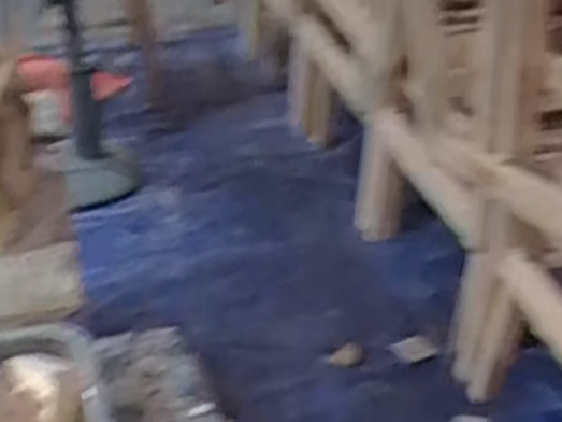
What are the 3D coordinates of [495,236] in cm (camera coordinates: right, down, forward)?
(28.4, 3.4, 117.1)

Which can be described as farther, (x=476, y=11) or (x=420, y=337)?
(x=420, y=337)

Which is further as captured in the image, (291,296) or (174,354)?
(291,296)

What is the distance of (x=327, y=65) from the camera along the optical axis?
184.3 cm

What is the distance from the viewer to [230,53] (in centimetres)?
247.6

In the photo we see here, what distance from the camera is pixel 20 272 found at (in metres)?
1.036

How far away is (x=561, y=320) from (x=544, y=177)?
0.212 m

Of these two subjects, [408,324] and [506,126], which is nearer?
[506,126]

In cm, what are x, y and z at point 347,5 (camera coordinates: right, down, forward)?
(13.4, -41.8, 176.0)

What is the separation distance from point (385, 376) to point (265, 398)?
0.845 ft

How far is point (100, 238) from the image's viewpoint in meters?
2.001

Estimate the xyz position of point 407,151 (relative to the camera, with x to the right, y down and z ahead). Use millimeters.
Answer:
(218, -104, 1510)

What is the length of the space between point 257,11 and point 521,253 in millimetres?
1320

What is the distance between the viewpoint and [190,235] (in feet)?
6.960

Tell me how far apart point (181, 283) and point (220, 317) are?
0.146m

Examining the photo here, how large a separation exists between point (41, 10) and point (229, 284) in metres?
0.950

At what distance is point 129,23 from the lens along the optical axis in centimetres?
230.6

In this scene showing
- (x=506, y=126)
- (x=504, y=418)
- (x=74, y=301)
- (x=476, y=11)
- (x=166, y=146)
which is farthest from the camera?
(x=166, y=146)

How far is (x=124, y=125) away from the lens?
227.5 centimetres

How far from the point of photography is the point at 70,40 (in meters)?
2.391

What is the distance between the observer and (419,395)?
1.725 metres

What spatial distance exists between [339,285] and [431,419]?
0.392m

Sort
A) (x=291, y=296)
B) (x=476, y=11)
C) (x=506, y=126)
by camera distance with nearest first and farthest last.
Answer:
(x=506, y=126), (x=476, y=11), (x=291, y=296)
